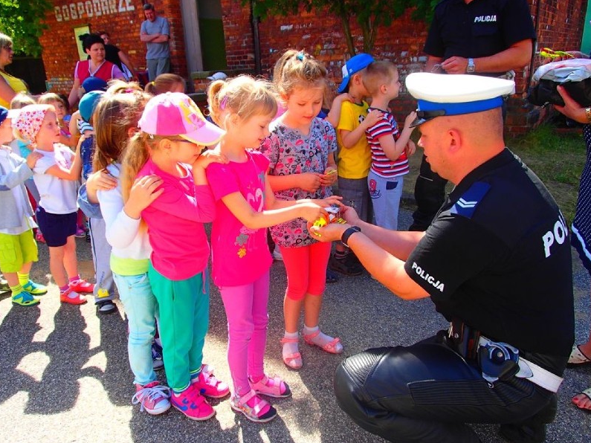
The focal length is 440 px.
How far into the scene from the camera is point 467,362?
1.91 meters

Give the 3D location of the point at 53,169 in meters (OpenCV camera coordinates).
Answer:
(-1.81, -0.39, 3.29)

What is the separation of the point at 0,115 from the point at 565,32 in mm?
10653

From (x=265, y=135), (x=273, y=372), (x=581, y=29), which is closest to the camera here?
(x=265, y=135)

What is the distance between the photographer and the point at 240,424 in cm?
235

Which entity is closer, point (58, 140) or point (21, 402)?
point (21, 402)

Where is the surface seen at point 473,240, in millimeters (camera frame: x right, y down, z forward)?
(678, 72, 1687)

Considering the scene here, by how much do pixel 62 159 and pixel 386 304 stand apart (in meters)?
2.81

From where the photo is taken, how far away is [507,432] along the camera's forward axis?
2181 mm

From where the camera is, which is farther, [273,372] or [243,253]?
[273,372]

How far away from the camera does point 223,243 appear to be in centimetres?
223

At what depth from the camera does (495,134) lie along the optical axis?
182 cm

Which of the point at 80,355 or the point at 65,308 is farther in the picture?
the point at 65,308

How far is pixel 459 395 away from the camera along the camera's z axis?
5.98 ft

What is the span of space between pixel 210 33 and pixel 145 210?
32.2 ft

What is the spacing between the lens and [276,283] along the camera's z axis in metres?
3.95

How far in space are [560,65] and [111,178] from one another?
8.57 ft

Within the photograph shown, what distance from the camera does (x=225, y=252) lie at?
2.23 m

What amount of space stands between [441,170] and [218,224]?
1.10 m

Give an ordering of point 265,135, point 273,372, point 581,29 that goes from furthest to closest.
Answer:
point 581,29 → point 273,372 → point 265,135

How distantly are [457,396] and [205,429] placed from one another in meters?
1.30

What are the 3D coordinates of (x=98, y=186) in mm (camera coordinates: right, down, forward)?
(-1065, -187, 2368)

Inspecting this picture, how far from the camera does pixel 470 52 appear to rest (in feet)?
12.2
